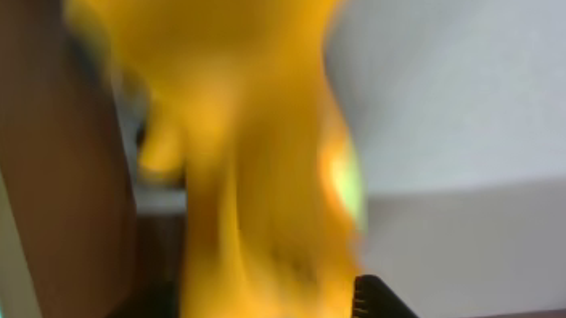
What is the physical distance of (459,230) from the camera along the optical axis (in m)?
0.202

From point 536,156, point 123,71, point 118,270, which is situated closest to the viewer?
point 123,71

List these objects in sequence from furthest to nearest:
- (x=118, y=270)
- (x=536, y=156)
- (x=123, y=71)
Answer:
(x=536, y=156) > (x=118, y=270) > (x=123, y=71)

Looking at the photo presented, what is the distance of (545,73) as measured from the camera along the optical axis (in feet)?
0.580

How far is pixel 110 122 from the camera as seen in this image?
0.167 metres

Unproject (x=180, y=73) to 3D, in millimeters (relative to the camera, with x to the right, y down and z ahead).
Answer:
(-21, -17, 103)

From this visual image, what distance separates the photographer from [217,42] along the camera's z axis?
0.336 feet

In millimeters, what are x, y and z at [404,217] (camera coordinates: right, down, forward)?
(45, 21, 198)

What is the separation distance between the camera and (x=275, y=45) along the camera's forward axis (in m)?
0.104

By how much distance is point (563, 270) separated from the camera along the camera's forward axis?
0.212m

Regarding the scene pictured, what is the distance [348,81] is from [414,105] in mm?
25

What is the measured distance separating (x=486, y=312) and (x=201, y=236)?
6.05 inches

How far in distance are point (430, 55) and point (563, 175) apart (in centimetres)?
7.0

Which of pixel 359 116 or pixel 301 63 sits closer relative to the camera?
pixel 301 63

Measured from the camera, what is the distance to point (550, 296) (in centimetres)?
21.7

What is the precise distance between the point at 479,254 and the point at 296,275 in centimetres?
12.5

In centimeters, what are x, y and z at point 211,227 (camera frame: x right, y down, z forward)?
(-1.5, 1.4, 10.9)

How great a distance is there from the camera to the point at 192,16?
101mm

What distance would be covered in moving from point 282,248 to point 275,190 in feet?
0.038

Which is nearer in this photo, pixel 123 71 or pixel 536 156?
pixel 123 71

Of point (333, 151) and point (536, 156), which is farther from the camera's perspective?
point (536, 156)

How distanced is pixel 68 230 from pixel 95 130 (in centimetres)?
3.5

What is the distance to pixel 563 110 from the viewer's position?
0.600 feet
